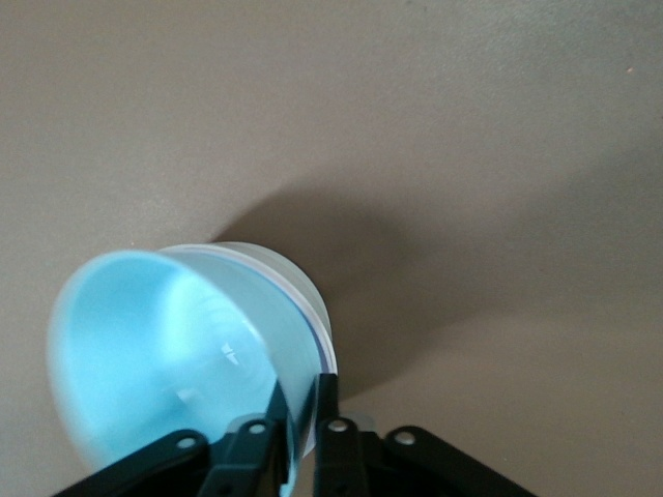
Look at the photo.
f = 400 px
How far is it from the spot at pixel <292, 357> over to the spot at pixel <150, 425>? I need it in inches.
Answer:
3.3 inches
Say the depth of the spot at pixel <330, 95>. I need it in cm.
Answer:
18.4 centimeters
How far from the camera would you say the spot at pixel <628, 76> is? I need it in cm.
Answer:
16.2 centimeters
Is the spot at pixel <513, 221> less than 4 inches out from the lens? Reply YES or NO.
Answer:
NO
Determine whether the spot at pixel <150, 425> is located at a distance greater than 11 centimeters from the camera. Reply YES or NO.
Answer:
YES
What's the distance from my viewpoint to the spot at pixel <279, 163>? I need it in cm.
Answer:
19.6 centimeters
